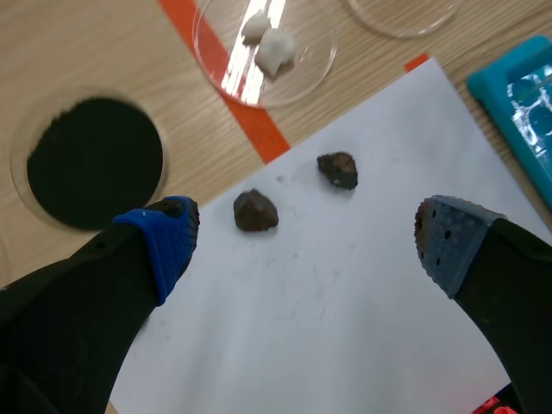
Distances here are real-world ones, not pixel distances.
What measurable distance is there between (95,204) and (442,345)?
24.0cm

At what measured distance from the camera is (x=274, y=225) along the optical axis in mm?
209

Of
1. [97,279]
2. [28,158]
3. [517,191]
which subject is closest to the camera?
[97,279]

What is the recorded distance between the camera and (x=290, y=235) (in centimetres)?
21.9

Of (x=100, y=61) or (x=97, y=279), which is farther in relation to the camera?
(x=100, y=61)

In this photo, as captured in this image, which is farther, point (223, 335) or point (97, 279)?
point (223, 335)

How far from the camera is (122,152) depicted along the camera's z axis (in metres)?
0.212

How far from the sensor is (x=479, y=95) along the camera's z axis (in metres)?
0.229

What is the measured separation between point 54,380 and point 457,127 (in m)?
0.252

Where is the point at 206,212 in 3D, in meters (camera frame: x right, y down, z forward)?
(-0.046, 0.000, 0.216)

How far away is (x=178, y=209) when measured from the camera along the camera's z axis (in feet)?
0.362

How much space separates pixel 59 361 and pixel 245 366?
0.533 ft

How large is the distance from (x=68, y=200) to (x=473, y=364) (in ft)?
0.924

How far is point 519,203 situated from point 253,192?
0.601 ft

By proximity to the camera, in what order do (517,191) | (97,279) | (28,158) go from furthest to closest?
(517,191) > (28,158) > (97,279)

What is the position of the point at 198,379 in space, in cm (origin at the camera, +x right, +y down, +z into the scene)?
(-5.0, 10.4, 20.9)

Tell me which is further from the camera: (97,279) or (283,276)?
(283,276)

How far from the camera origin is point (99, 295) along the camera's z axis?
0.252ft

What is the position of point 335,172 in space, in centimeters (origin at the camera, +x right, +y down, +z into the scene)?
(3.4, -2.4, 20.5)

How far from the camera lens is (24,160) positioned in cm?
21.0

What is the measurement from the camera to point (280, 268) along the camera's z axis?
21.7 centimetres

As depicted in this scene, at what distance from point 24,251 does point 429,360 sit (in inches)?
10.47

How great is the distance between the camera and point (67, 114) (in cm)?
21.2
